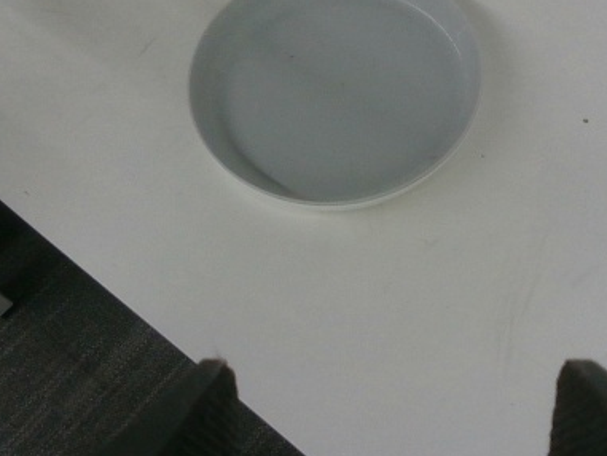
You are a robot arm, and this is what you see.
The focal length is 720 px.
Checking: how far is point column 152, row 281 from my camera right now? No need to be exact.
around 43 cm

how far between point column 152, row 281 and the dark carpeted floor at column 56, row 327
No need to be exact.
around 93 cm

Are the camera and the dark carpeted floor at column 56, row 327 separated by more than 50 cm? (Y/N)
Y

